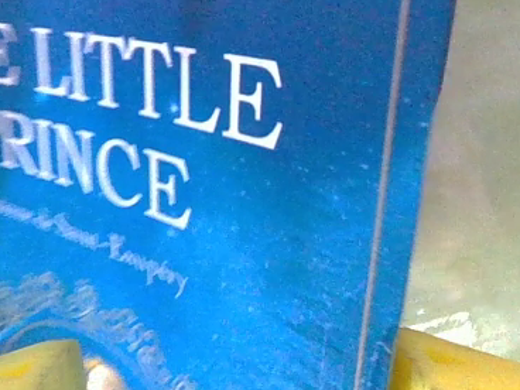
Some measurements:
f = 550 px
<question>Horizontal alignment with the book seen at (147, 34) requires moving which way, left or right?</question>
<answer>It's left for the book seen at (147, 34).</answer>
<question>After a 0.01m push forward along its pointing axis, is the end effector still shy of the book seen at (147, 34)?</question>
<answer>yes</answer>
